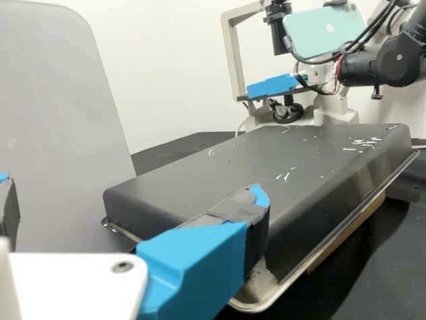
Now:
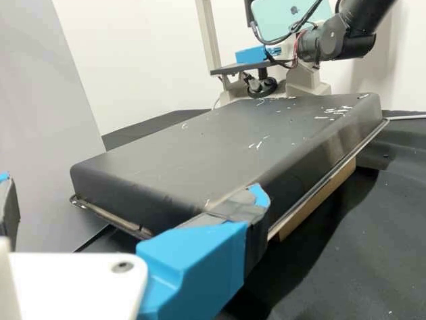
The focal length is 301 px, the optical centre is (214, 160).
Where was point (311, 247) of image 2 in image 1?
[340, 283]
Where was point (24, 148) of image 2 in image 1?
[62, 172]
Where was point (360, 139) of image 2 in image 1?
[389, 171]
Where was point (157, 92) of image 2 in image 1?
[182, 114]
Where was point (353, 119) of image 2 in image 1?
[382, 151]
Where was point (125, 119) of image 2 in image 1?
[151, 140]
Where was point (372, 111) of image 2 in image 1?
[402, 142]
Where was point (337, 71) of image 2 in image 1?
[364, 98]
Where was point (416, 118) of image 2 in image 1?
out of view
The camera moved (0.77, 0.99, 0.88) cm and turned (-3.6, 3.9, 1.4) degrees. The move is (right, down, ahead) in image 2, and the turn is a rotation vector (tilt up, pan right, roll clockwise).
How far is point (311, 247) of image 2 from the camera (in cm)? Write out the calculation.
In image 1: (340, 283)
Lens distortion: small
Corrected for the turn = (340, 283) rotated by (3.6, -3.9, -1.4) degrees = (317, 256)
Disparity in y = 256 - 247 = 9 px, too small to triangulate
Depth ≈ 29.4 cm
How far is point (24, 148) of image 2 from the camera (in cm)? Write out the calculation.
In image 1: (62, 172)
Lens distortion: small
Corrected for the turn = (62, 172) rotated by (3.6, -3.9, -1.4) degrees = (36, 157)
Disparity in x = 36 - 24 = 12 px
Pixels from centre = 36 - 214 = -178 px
Depth = (focal length × move right - pixels from centre × move ahead) / disparity = (301 × 0.77 - (-178) × 0.88) / 12 = (231.77 - (-156.64)) / 12 = 388.41 / 12 = 32.4 cm
